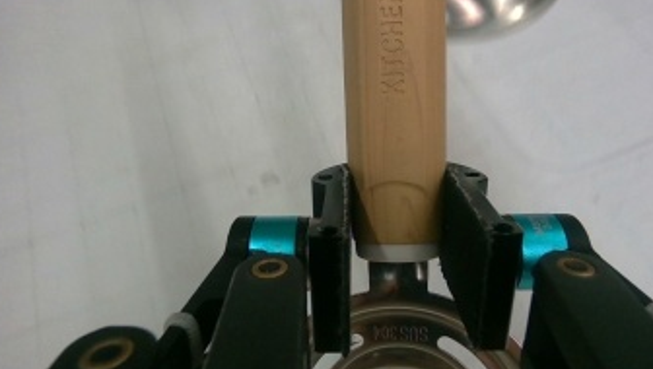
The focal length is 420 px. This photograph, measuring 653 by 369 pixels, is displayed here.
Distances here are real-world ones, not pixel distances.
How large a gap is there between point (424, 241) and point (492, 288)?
1.00 inches

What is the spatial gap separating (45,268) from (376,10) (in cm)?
18.5

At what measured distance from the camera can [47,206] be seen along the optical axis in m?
0.208

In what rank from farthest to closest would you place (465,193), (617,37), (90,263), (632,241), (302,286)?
(617,37) > (90,263) > (632,241) > (465,193) > (302,286)

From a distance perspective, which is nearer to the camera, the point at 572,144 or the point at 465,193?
the point at 465,193

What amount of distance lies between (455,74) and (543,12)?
66 millimetres

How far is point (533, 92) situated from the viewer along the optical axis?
0.209m

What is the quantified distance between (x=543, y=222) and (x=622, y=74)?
183 millimetres

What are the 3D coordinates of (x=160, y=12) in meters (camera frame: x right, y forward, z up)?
(-0.098, 0.256, 0.102)

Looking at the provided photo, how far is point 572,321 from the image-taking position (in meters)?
0.055

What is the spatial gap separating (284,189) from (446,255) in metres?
0.115

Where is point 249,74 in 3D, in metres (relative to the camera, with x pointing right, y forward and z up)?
(-0.041, 0.229, 0.059)

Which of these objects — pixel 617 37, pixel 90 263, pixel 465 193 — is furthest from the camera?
pixel 617 37

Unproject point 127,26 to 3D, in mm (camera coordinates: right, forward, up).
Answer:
(-116, 254, 93)

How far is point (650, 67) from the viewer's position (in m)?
0.209

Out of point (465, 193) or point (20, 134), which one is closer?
point (465, 193)

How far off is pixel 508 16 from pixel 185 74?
0.586 feet

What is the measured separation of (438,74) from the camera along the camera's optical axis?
98mm

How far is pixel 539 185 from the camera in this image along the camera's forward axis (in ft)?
0.613

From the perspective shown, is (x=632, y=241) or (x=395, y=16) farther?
(x=632, y=241)

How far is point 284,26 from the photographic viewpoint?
24.3 cm

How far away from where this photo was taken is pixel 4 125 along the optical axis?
0.231 meters

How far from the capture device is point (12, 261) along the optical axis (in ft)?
0.649
